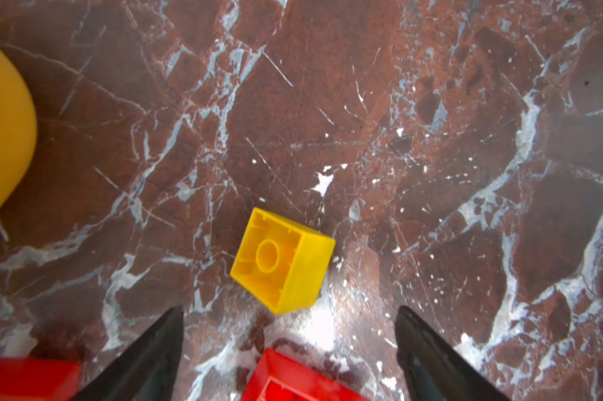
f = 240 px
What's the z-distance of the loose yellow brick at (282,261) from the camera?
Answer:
Somewhere near 10.2 centimeters.
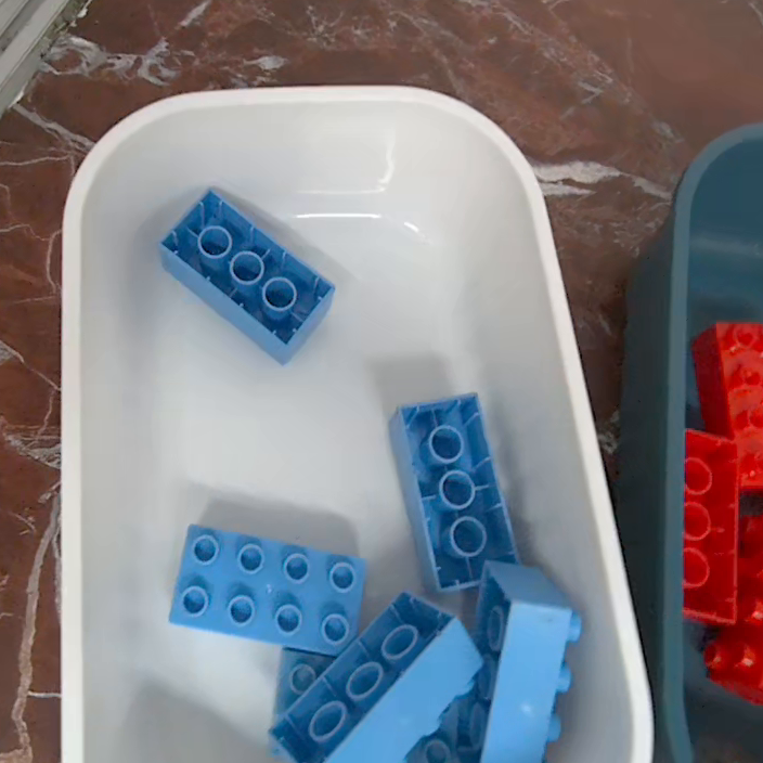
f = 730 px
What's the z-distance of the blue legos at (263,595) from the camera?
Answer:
Somewhere near 25.0 centimeters.
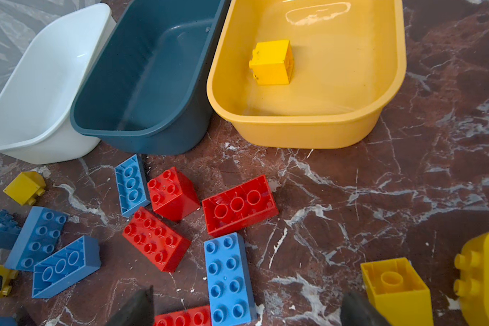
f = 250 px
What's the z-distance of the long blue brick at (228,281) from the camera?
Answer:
Somewhere near 19.7 centimeters.
